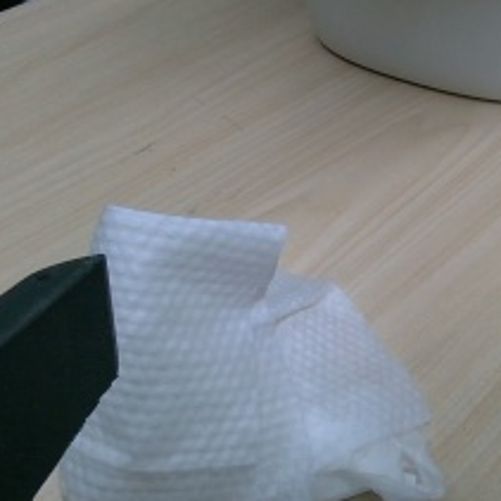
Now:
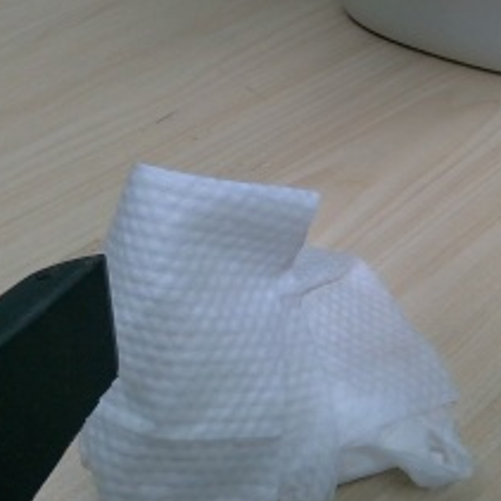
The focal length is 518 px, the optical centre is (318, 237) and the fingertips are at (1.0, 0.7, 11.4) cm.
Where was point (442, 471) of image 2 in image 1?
[415, 492]
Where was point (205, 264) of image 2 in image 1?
[177, 299]
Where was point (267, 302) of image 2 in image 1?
[239, 333]
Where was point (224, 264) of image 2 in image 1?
[196, 298]
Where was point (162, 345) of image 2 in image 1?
[137, 380]
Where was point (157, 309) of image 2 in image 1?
[131, 345]
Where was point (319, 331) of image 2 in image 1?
[294, 357]
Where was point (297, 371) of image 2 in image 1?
[272, 399]
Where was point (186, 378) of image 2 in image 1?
[161, 411]
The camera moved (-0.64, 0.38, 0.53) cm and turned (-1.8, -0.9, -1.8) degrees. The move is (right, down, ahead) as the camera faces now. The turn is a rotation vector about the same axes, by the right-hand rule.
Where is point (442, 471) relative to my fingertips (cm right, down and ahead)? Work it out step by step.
In image 1: (415, 492)
Lens distortion: small
Corrected for the turn = (415, 492) rotated by (1.8, 0.9, 1.8) degrees = (414, 476)
Shift in x = 414 − 442 = -28 px
Pixels from centre = 414 − 318 = 96 px
Depth = (focal length × move right − pixels from centre × move ahead) / shift = (518 × (-0.64) − 96 × 0.53) / (-28) = (-331.52 − 50.88) / (-28) = -382.4 / (-28) = 13.7 cm
Right of the camera = (x − centre x) × depth / focal length = (442 − 318) × 13.7 / 518 = 3.3 cm
Down from the camera = (y − centre y) × depth / focal length = (471 − 237) × 13.7 / 518 = 6.2 cm
Offset = (right, down, depth) − fingertips = (3.3, 6.2, 13.7) − (1.0, 0.7, 11.4) = (2.3, 5.5, 2.3) cm
Would the fingertips close on that exact spot? no
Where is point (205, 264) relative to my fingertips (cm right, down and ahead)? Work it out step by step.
In image 1: (177, 299)
Lens distortion: small
Corrected for the turn = (177, 299) rotated by (1.8, 0.9, 1.8) degrees = (185, 278)
Shift in x = 185 − 205 = -20 px
Pixels from centre = 185 − 318 = -133 px
Depth = (focal length × move right − pixels from centre × move ahead) / shift = (518 × (-0.64) − (-133) × 0.53) / (-20) = (-331.52 − (-70.49)) / (-20) = -261.03 / (-20) = 13.1 cm
Right of the camera = (x − centre x) × depth / focal length = (205 − 318) × 13.1 / 518 = -2.9 cm
Down from the camera = (y − centre y) × depth / focal length = (264 − 237) × 13.1 / 518 = 0.7 cm
Offset = (right, down, depth) − fingertips = (-2.9, 0.7, 13.1) − (1.0, 0.7, 11.4) = (-3.9, 0.0, 1.7) cm
Would the fingertips close on that exact spot? no
